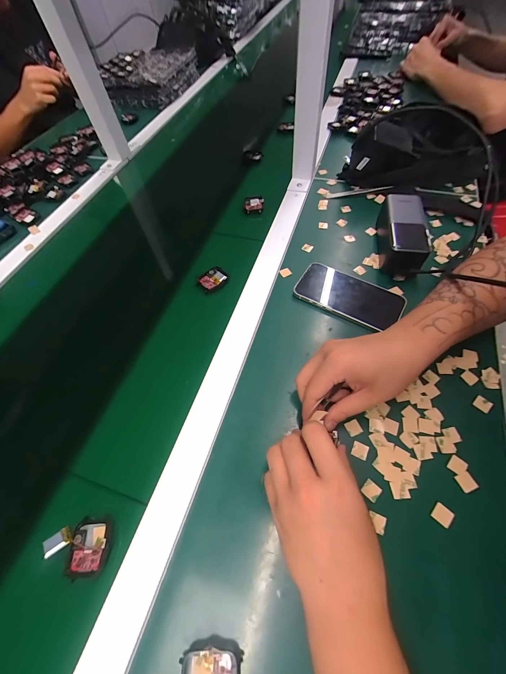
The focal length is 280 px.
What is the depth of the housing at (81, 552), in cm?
26.0
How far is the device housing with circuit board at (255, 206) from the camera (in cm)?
53.3
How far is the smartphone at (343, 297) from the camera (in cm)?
39.8
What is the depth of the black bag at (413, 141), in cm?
51.1
